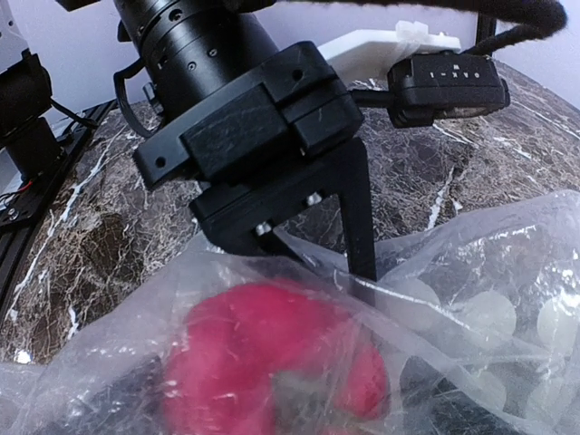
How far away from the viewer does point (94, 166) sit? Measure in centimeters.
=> The depth is 30.6 cm.
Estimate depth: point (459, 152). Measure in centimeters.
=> Its depth is about 24.0 cm.
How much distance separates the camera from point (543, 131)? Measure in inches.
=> Estimated at 10.1 in.
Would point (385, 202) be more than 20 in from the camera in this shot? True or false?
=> false
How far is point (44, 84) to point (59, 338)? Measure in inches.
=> About 10.5 in.
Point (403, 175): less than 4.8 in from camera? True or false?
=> false
